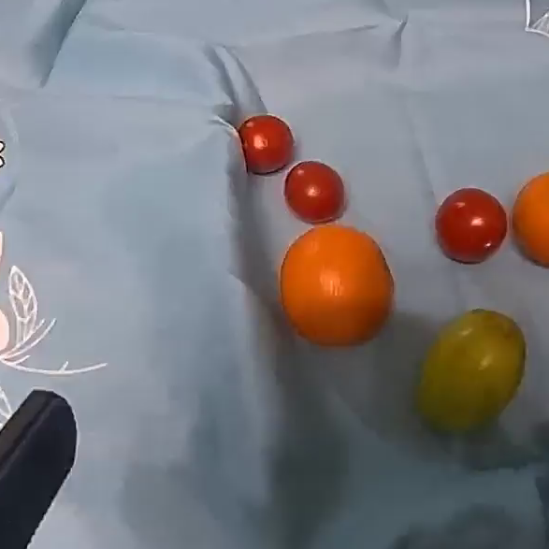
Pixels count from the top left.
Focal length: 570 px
[request] Report the point-to-point distance between the orange at (331, 278) and the yellow-green fruit at (477, 358).
[reply] Approx. 2.3 in.
[request] Please work out how wide the orange at (331, 278) is.
[reply] Approx. 1.6 in.
[request] What depth would a depth sensor at the camera report for the orange at (331, 278)?
[reply] Approx. 7.9 in.
